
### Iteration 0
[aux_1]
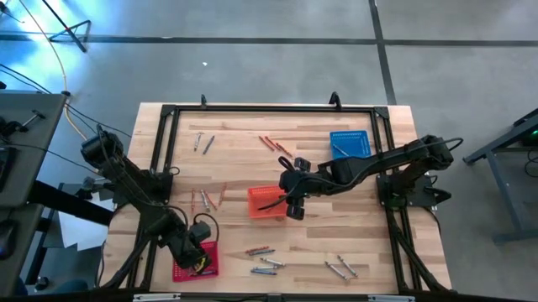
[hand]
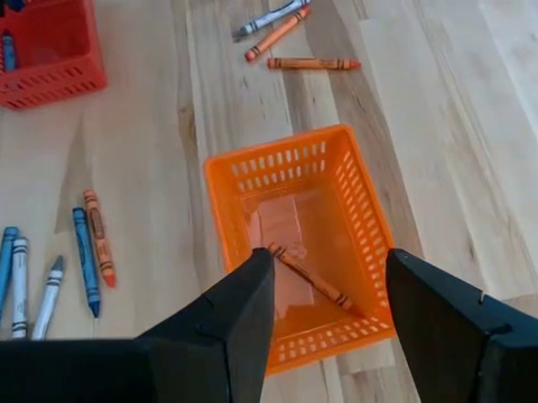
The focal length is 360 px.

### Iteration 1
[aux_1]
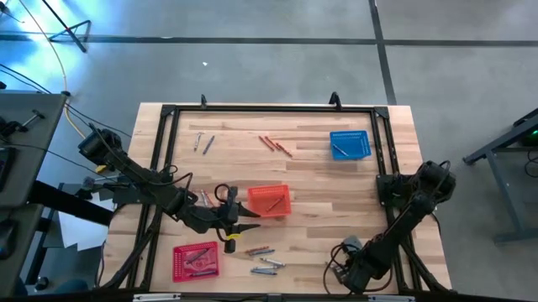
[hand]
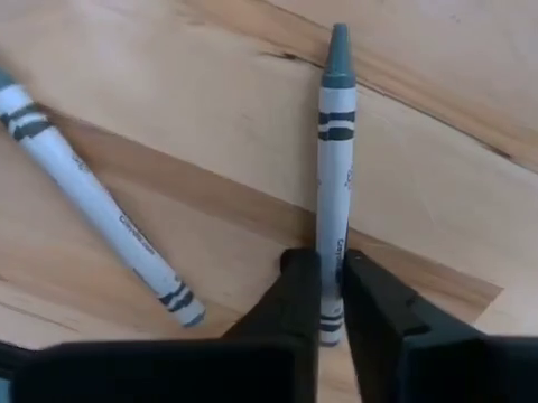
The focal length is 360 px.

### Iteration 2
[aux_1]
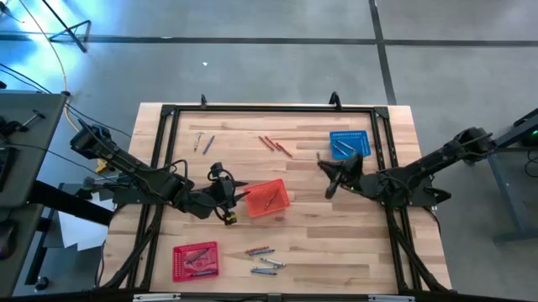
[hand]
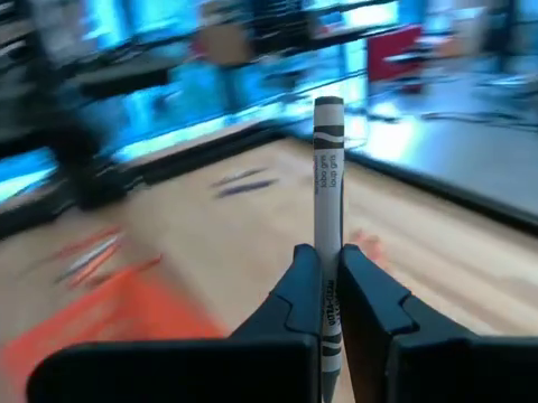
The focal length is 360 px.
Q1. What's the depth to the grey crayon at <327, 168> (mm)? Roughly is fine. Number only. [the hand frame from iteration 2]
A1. 98

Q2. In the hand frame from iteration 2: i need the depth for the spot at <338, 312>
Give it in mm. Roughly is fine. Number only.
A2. 94

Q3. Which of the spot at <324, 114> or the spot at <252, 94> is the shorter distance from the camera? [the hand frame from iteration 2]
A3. spot at <324, 114>

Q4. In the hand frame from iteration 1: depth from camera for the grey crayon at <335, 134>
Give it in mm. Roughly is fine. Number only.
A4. 78

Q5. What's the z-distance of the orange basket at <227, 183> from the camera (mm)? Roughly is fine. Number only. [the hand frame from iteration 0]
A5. 291

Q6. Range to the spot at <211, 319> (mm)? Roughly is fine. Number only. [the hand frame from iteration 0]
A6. 64

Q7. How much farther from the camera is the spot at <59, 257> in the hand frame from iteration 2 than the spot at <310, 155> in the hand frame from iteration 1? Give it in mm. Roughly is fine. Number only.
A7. 423

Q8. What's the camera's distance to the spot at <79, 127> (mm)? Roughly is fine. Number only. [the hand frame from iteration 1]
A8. 88

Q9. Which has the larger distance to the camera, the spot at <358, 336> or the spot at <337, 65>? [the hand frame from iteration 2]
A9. spot at <337, 65>

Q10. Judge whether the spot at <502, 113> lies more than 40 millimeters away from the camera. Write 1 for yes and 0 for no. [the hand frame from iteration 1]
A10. 1

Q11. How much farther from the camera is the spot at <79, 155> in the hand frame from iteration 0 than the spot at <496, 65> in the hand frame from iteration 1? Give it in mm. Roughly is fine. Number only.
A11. 271

